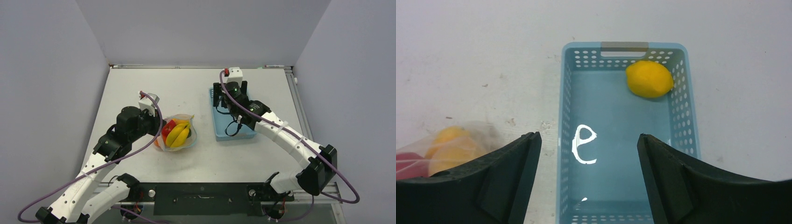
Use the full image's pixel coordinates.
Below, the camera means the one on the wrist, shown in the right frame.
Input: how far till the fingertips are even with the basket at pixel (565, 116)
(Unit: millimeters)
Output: 129 mm.
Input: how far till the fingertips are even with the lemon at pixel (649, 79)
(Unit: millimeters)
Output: 181 mm.
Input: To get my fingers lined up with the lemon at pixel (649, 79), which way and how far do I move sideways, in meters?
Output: 0.101 m to the right.
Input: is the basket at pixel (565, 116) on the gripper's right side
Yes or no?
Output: No.
